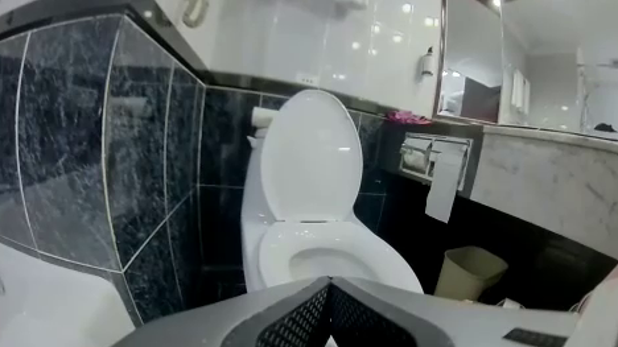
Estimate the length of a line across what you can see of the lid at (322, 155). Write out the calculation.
Physical size ≈ 34.3 cm
Edge pixels: (262, 155), (361, 155)
Apparent size = 361 − 262 = 99 px
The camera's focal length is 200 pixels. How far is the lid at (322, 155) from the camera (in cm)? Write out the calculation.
Depth = focal length × physical size ÷ apparent size = 200 × 34.3 ÷ 99 = 69.3 cm
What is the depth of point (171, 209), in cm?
46.8
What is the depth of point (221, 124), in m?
0.733
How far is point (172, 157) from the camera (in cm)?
46.1
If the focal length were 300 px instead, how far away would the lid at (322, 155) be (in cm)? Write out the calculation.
Depth = focal length × physical size ÷ apparent size = 300 × 34.3 ÷ 99 = 103.9 cm
